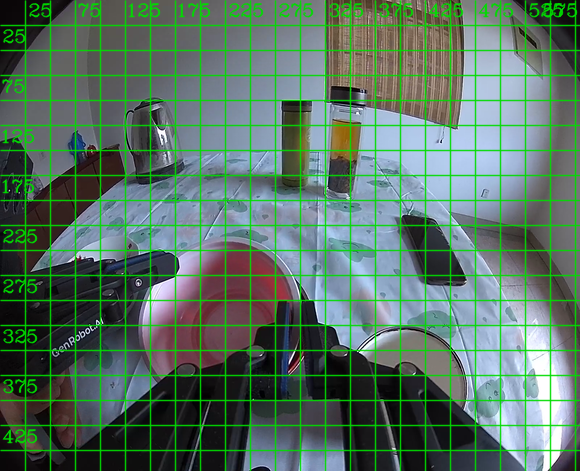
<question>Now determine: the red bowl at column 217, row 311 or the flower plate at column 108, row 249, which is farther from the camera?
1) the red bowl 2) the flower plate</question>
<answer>2) the flower plate</answer>
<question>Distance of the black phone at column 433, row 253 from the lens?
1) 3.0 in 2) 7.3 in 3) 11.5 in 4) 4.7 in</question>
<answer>3) 11.5 in</answer>
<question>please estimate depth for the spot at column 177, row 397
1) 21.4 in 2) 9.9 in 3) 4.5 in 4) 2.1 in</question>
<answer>4) 2.1 in</answer>
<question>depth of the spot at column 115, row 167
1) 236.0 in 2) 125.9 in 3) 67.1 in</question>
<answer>3) 67.1 in</answer>
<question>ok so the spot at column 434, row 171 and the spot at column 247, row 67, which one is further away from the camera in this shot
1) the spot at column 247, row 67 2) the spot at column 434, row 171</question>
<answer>2) the spot at column 434, row 171</answer>
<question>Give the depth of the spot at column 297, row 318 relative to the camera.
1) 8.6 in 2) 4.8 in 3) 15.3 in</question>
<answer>2) 4.8 in</answer>
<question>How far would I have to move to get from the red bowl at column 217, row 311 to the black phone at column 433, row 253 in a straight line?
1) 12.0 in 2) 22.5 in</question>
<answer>1) 12.0 in</answer>
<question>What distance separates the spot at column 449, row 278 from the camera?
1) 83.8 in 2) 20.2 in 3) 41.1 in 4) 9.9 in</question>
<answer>4) 9.9 in</answer>
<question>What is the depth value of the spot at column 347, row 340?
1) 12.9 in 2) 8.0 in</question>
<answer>2) 8.0 in</answer>
